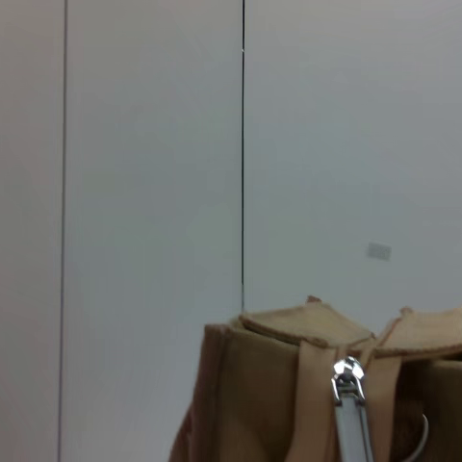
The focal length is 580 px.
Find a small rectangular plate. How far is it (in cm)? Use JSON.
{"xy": [380, 251], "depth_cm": 81.9}
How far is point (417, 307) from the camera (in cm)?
79.3
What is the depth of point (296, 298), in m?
0.863
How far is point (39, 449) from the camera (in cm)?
52.8
